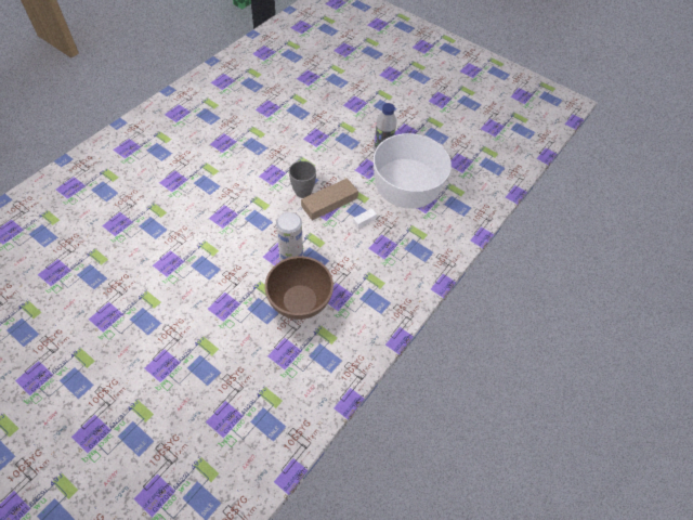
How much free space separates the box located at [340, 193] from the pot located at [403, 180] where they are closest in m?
0.050 m
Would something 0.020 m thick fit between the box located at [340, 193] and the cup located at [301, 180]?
no
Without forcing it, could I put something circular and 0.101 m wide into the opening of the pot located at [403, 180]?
yes
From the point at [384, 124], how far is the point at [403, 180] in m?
0.145 m
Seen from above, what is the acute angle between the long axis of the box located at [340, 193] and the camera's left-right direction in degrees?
33°
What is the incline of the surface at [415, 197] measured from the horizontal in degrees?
81°
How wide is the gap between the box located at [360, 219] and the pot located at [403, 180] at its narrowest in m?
0.051 m
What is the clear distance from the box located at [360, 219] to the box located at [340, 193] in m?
0.053 m
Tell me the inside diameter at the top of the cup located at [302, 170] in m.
0.060 m
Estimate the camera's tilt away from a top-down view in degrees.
33°
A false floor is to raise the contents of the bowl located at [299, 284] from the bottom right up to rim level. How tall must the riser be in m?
0.062 m
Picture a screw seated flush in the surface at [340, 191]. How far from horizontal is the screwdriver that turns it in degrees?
89°
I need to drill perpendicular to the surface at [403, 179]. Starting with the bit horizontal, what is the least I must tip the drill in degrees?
90°
